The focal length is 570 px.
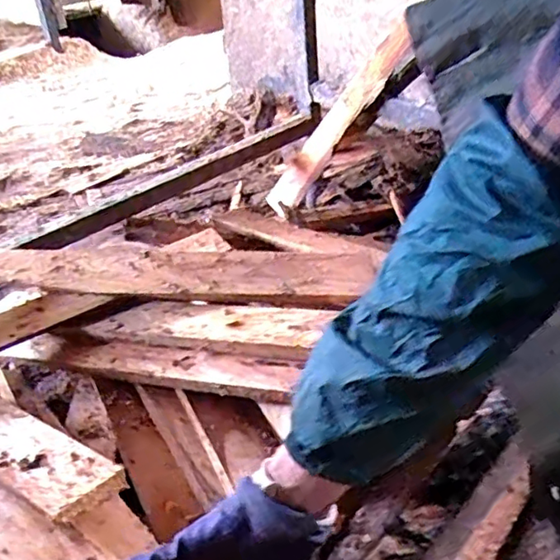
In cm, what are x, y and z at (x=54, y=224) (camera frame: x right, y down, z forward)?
(-31.5, -7.8, 79.3)

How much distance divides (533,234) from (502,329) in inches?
2.64

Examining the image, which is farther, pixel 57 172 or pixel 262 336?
pixel 57 172

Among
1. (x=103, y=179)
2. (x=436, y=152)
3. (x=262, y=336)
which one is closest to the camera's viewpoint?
(x=262, y=336)

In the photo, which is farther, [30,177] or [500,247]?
[30,177]

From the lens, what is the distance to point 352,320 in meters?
0.40

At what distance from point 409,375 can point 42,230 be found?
60.0 centimetres

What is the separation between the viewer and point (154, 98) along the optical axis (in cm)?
190.8

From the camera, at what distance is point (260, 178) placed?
1.35 metres

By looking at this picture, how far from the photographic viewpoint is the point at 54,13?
7.725 ft

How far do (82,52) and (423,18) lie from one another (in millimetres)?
2350

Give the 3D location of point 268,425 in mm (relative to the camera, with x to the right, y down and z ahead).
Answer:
(-13, 164, 645)

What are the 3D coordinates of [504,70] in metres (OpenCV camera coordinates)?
(0.162, -0.151, 0.410)

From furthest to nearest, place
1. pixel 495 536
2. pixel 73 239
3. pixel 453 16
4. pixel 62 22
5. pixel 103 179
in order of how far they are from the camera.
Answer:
pixel 62 22 → pixel 103 179 → pixel 73 239 → pixel 495 536 → pixel 453 16

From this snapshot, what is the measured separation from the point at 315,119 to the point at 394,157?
0.20m

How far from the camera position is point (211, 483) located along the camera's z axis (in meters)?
0.58

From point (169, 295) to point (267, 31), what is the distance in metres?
1.08

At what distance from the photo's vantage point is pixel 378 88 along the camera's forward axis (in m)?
0.97

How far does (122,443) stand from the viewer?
0.64 m

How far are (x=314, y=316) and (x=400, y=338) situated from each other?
300 millimetres

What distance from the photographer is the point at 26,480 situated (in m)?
0.51

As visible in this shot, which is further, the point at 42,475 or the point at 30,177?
the point at 30,177

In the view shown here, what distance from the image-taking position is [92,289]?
716 mm
